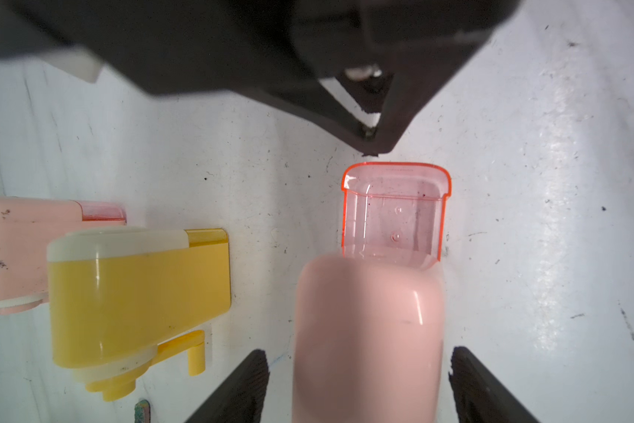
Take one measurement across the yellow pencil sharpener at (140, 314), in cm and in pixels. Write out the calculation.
Real size ≈ 7.7 cm
Edge pixels: (136, 227), (144, 372)
Size in the image = √((144 − 136)² + (372 − 227)²) = 145 px
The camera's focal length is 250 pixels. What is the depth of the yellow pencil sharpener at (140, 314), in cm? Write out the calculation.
Depth = focal length × real size / size in the image = 250 × 7.7 / 145 = 13.3 cm
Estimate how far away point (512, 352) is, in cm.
13.5
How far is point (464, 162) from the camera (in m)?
0.14
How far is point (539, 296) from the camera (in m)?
0.13
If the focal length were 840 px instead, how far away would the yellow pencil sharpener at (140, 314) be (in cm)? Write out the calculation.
Depth = focal length × real size / size in the image = 840 × 7.7 / 145 = 44.6 cm
